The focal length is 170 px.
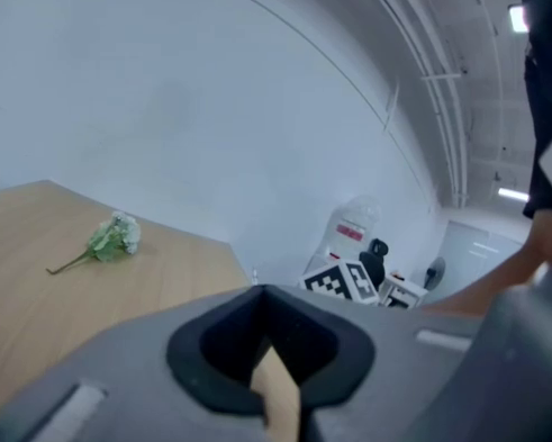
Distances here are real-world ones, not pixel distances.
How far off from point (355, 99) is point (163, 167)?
55.53 inches

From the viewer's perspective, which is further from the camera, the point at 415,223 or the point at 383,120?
the point at 415,223

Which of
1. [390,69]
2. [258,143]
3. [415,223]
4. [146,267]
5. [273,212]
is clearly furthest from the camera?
[415,223]

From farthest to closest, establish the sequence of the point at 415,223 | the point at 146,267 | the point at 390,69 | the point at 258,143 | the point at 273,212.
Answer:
the point at 415,223 > the point at 390,69 > the point at 273,212 > the point at 258,143 > the point at 146,267

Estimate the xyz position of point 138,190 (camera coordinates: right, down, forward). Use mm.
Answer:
(-619, -126, 615)

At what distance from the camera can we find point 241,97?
0.702 metres

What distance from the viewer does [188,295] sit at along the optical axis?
1.327 ft

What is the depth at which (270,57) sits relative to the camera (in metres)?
0.690

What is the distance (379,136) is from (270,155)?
3.777 feet

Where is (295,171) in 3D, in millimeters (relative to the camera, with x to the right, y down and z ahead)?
(119, -298, 995)

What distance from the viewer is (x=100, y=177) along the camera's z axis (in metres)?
0.506

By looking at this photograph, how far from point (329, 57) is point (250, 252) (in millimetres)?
1444

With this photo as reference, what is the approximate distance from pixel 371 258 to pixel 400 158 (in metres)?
1.509

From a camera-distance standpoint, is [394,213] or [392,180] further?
[394,213]

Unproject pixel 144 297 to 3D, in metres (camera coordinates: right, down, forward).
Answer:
(-0.297, 0.186, 0.312)

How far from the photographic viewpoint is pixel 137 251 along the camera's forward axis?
43.7cm

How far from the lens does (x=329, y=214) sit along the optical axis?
1.264 meters

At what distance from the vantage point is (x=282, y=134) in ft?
2.881

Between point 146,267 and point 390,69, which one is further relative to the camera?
point 390,69

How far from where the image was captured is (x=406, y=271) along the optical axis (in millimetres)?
2906

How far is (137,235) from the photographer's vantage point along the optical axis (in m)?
0.405

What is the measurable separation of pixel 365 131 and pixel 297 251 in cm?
112.0

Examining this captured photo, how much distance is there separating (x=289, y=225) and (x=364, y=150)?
90.8 cm
